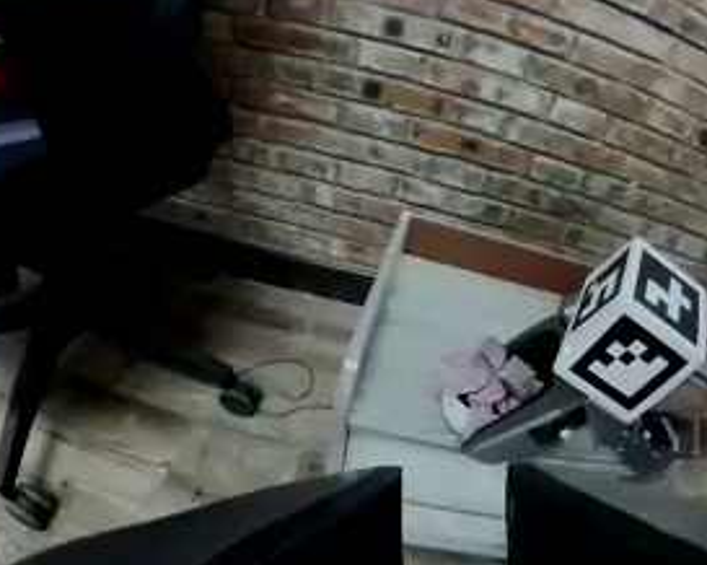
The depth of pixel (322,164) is seven hundred ninety-three millimetres.
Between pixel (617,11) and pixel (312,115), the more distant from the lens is pixel (312,115).
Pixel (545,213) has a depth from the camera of seven hundred thirty-four millimetres.
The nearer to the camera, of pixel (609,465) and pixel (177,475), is pixel (609,465).
